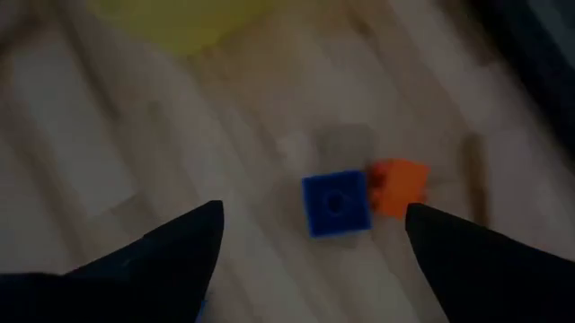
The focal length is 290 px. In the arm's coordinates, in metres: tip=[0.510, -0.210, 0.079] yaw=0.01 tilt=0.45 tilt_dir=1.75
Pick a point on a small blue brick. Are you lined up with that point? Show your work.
Small blue brick: at (336, 203)
Going straight down, the gripper lands at: (318, 205)
Gap right in the picture ≈ 0.009 m
Gap up in the picture ≈ 0.001 m
Picture right, in the arm's axes = (cos(yaw), sin(yaw)) = (cos(0.01), sin(0.01)) = (1.000, 0.010)
Picture up, in the arm's axes = (-sin(yaw), cos(yaw)) = (-0.010, 1.000)
Move = gap right × picture right + gap up × picture up = 0.009 × (1.000, 0.010) + 0.001 × (-0.010, 1.000) = (0.009, 0.001) m
Target = tip + move = (0.510, -0.210) + (0.009, 0.001) = (0.519, -0.209) m
Distance to move = √(0.009² + 0.001²) = 0.009 m
Lined up (within 0.02 m)? 0.009 < 0.02, so yes
